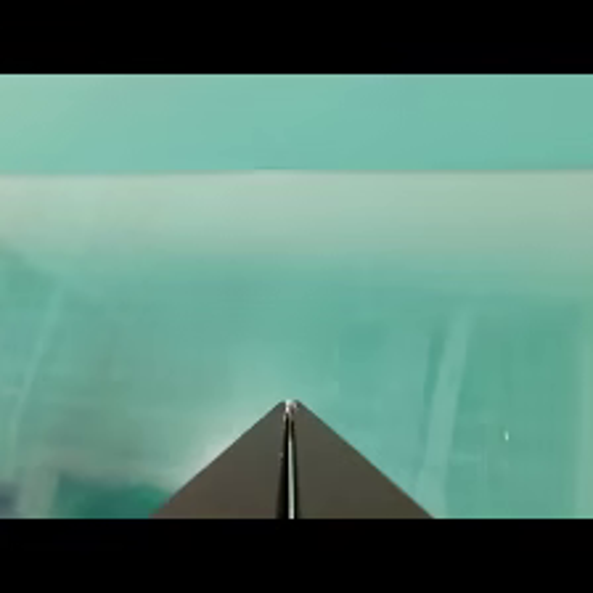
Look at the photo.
Question: Find the distance between point 332,456 and the camera. Report lengths in m. Return JSON.
Answer: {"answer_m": 0.128}

Question: Is the camera more than 0.82 meters away from point 475,356? Return JSON.
Answer: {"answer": false}

Question: How far from the camera would you say point 435,297 is? Report lengths in m. Return JSON.
Answer: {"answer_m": 0.535}

Question: How far is point 446,284 located from point 475,356? Report lengths in m. Return JSON.
Answer: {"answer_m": 0.069}

Question: how about point 549,324, is it farther than 0.2 meters from the camera
Return JSON.
Answer: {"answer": true}

Question: Find the distance between point 435,297 and point 332,456. Report lengths in m. Return JSON.
Answer: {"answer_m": 0.434}

